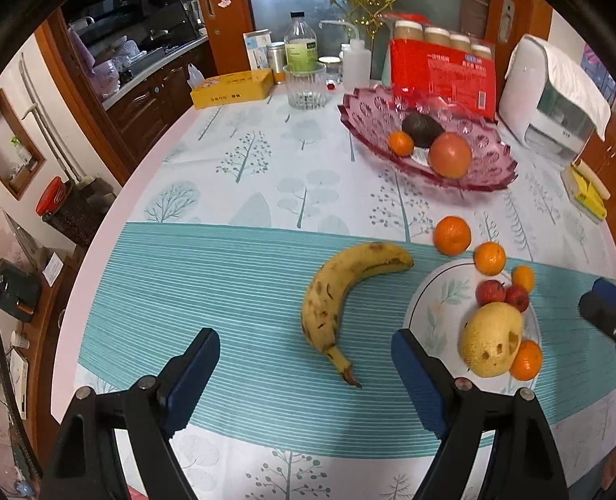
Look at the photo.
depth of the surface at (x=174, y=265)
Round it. 27 centimetres
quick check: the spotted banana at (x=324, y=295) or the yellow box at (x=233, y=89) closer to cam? the spotted banana
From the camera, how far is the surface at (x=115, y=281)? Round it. 26 centimetres
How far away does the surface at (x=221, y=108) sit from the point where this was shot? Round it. 47 centimetres
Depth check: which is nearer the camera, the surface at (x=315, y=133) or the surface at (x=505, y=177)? the surface at (x=505, y=177)
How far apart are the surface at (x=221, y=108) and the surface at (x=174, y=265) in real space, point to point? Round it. 40 centimetres
